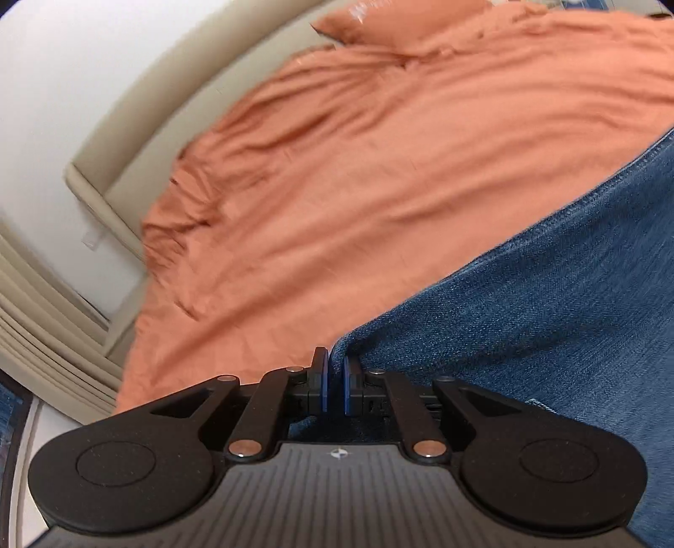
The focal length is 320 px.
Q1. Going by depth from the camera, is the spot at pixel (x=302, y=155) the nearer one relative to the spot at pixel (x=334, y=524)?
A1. no

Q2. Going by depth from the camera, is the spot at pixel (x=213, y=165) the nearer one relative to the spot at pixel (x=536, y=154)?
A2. no

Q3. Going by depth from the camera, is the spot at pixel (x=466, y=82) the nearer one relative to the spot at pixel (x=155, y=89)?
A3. yes

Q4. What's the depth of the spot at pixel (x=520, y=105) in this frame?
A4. 35.2 centimetres

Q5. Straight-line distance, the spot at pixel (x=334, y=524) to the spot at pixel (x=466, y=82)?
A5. 66.9 centimetres

